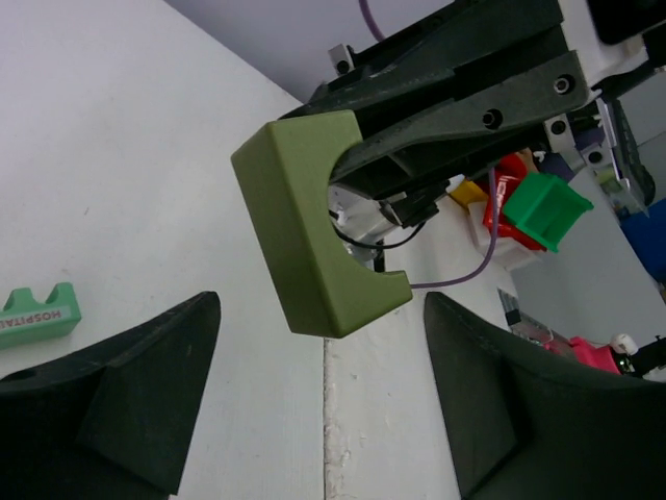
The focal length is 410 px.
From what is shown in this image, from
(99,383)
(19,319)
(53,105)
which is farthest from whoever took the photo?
(53,105)

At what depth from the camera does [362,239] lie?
596 mm

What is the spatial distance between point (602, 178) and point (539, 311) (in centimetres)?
104.0

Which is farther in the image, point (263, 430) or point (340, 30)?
point (340, 30)

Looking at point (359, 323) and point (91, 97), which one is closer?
point (359, 323)

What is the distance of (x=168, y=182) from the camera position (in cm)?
43.9

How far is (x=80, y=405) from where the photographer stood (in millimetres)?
73

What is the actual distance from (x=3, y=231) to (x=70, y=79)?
0.643ft

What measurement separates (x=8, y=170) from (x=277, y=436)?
324 millimetres

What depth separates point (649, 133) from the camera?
232.5 centimetres

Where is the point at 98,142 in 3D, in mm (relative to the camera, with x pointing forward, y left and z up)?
(403, 242, 111)

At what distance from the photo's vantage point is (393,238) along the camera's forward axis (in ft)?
2.270

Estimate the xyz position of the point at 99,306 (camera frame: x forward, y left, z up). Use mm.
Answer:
(326, 195, -43)

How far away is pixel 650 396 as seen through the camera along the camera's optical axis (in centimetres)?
5.0

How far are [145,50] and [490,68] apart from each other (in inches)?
19.36

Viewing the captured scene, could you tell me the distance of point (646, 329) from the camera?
1933mm

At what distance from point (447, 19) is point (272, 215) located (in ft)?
0.438

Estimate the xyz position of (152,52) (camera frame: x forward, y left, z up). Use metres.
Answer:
(0.521, 0.243, 0.260)

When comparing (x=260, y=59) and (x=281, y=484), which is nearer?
(x=281, y=484)

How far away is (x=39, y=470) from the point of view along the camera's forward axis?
6.4cm

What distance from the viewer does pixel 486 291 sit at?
85.1cm

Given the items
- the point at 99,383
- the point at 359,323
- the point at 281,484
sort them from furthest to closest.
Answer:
1. the point at 281,484
2. the point at 359,323
3. the point at 99,383

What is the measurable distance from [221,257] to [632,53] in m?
0.378
